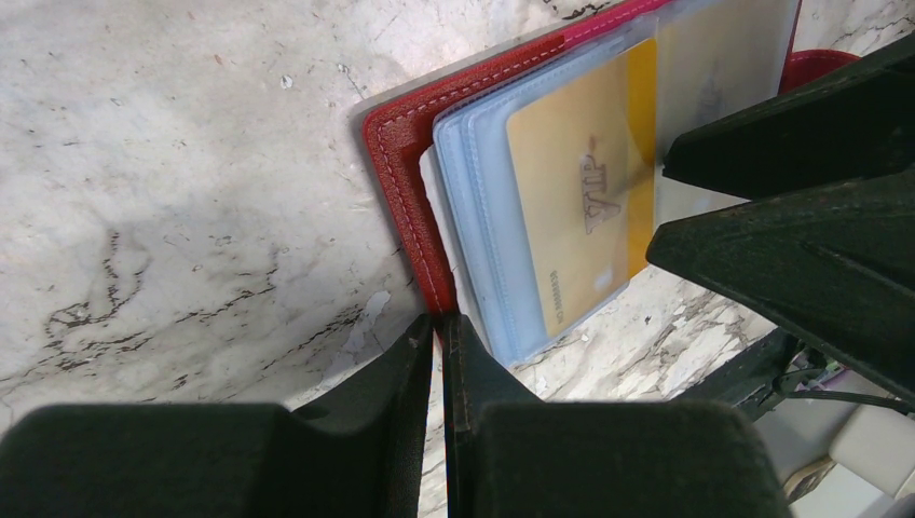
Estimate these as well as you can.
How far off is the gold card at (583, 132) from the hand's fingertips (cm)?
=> 7.2
